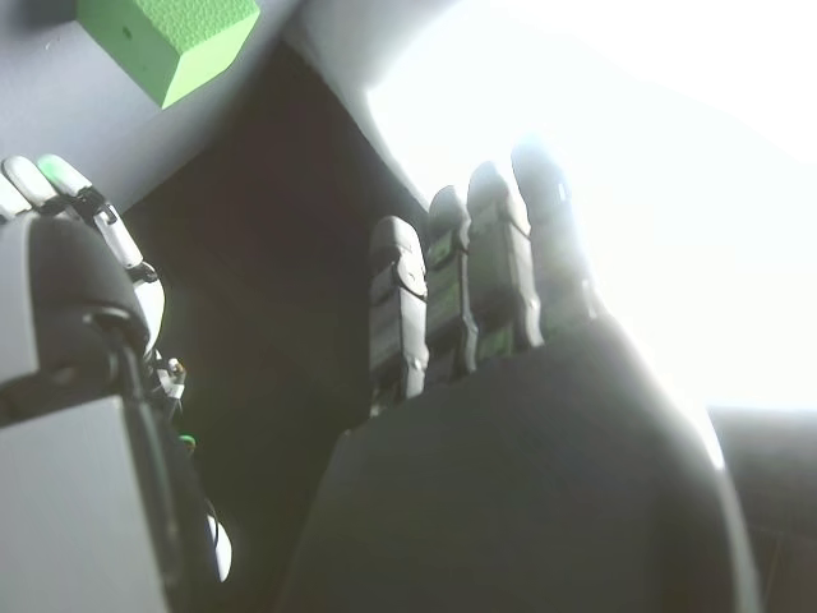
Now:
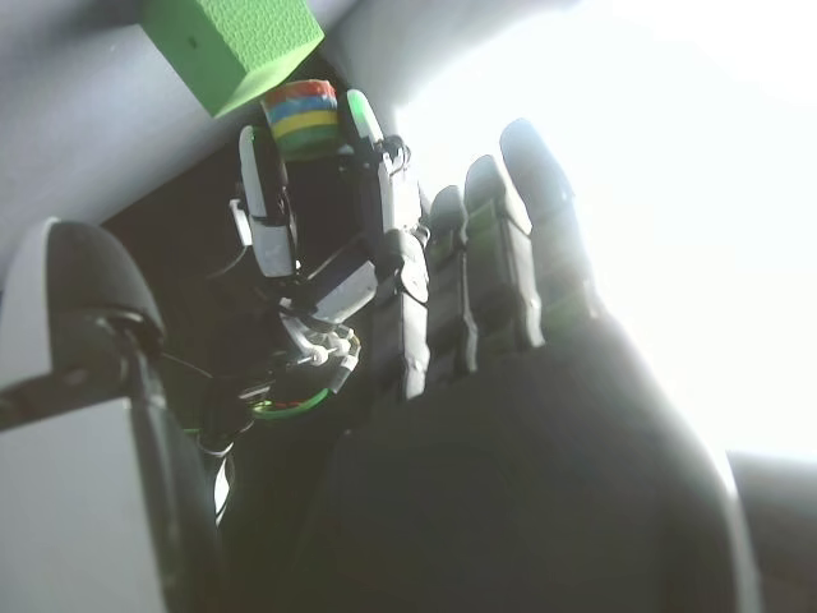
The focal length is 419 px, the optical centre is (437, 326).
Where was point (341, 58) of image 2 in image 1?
[307, 44]
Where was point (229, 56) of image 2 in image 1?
[160, 41]
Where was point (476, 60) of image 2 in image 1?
[441, 31]
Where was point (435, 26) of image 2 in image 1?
out of view
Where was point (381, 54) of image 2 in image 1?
[344, 34]
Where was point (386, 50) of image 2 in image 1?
[349, 30]
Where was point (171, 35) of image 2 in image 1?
[105, 26]
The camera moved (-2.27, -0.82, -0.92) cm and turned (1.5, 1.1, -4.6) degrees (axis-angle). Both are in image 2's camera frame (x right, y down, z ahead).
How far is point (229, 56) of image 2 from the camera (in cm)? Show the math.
Match in image 1: (160, 41)
Lens distortion: small
With the camera's turn undone = (160, 41) rotated by (-1.5, -1.1, 4.6) degrees = (177, 32)
Parallax in x = 177 - 229 = -52 px
Pixels from centre = 177 - 437 = -260 px
Depth = (focal length * move right - pixels from centre * move ahead) / parallax = (419 * (-2.27) - (-260) * (-0.92)) / (-52) = (-951.13 - 239.2) / (-52) = -1190.33 / (-52) = 22.9 cm
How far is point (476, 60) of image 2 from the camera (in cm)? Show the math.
Match in image 1: (441, 31)
Lens distortion: small
With the camera's turn undone = (441, 31) rotated by (-1.5, -1.1, 4.6) degrees = (456, 48)
Parallax in x = 456 - 476 = -20 px
Pixels from centre = 456 - 437 = 19 px
Depth = (focal length * move right - pixels from centre * move ahead) / parallax = (419 * (-2.27) - 19 * (-0.92)) / (-20) = (-951.13 - (-17.48)) / (-20) = -933.65 / (-20) = 46.7 cm
